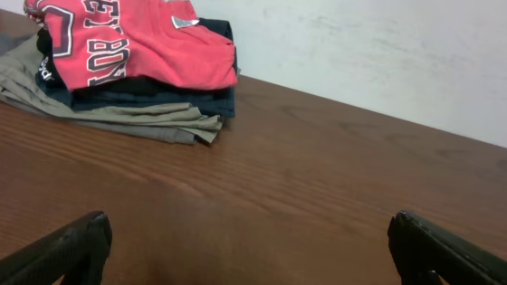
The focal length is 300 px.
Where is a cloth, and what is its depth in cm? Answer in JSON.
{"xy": [119, 41], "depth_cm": 34.3}
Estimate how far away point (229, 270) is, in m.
0.256
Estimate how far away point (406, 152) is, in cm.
52.1
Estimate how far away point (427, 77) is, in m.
0.591
